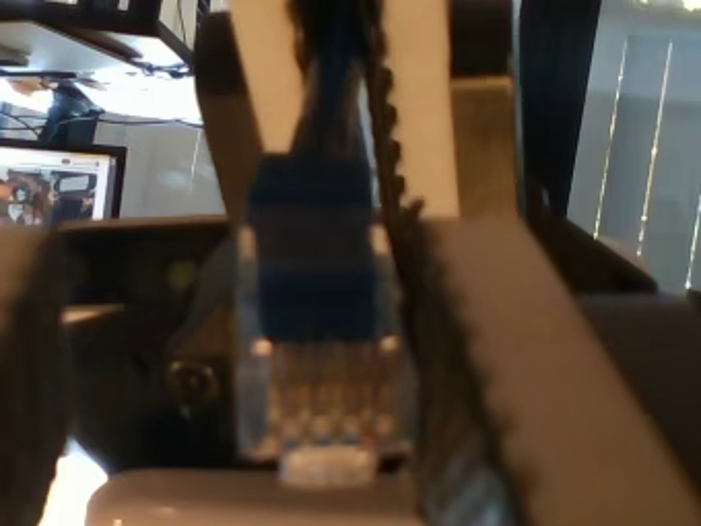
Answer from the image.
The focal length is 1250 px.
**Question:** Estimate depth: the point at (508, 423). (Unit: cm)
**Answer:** It's roughly 8.0cm from the lens.

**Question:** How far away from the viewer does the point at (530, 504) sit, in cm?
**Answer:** Roughly 7.3cm from the viewpoint.

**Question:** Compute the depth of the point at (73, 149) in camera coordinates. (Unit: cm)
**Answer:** Looks like 197.2cm.

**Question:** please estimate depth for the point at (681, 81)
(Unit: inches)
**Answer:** Roughly 118.5in from the viewpoint.

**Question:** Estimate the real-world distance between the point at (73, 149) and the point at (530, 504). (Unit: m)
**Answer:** I'd say 1.961m.

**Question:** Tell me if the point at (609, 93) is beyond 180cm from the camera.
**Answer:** yes

